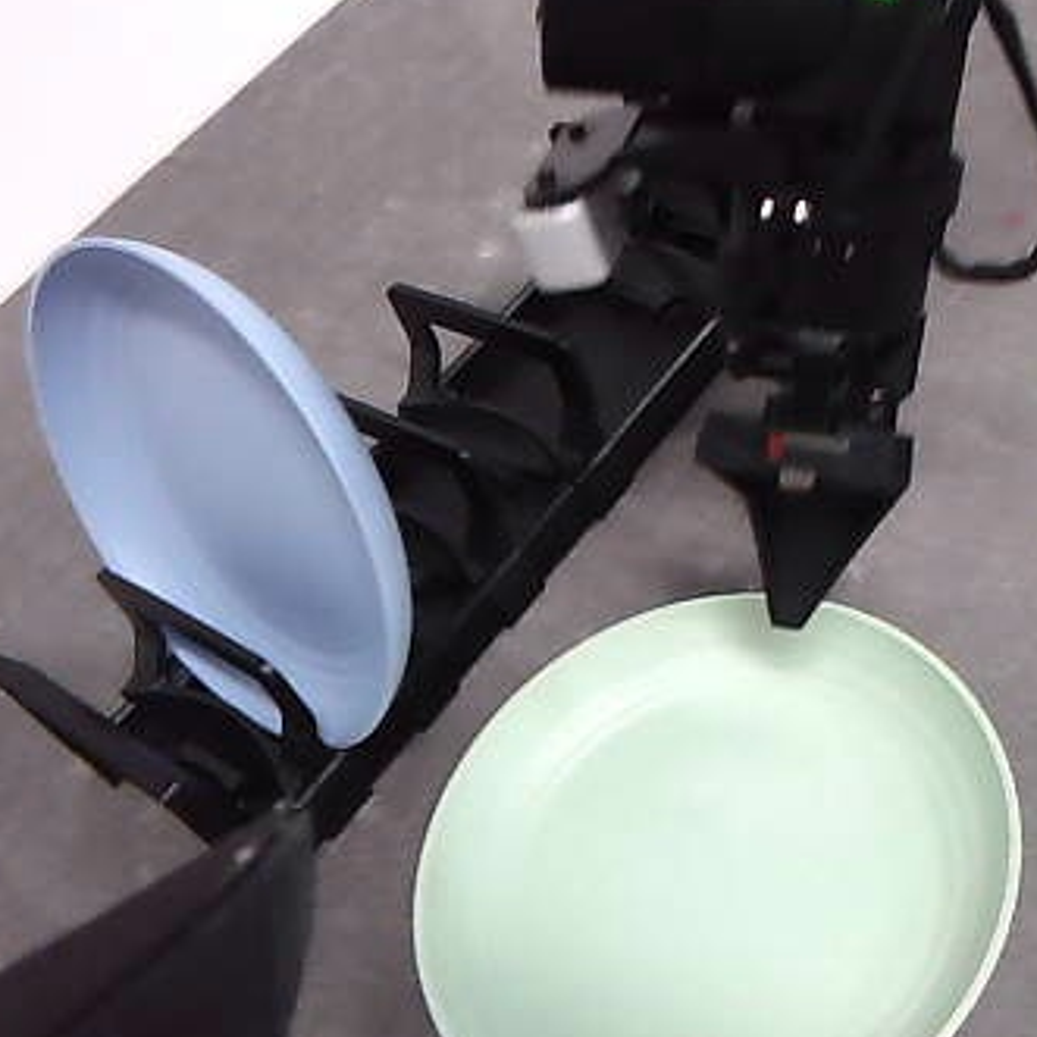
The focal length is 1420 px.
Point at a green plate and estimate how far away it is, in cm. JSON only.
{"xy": [722, 888], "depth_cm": 47.3}
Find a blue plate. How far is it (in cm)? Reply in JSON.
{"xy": [208, 477], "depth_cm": 54.6}
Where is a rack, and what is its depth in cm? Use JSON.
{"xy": [521, 418], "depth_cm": 62.4}
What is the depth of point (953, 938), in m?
0.44
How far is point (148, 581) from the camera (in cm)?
56.4
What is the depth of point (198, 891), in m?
0.11
